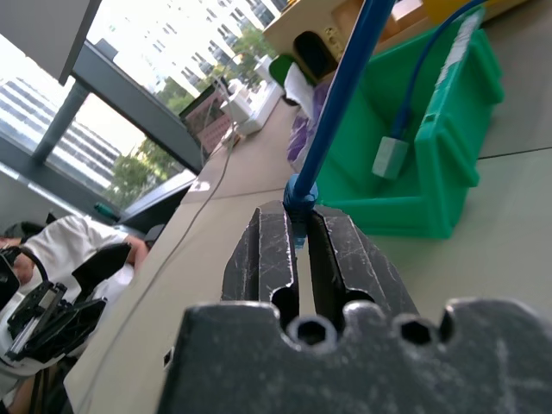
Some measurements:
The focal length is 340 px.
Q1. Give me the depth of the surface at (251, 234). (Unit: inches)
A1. About 3.2 in from the camera.

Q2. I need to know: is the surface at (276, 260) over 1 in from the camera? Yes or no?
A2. yes

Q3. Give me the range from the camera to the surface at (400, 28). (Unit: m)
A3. Roughly 0.391 m.

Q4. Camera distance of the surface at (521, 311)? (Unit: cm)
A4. Its depth is about 5.7 cm.

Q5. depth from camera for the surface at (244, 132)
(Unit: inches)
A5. Maybe 27.8 in.

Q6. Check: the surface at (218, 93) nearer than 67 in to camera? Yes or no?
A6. yes

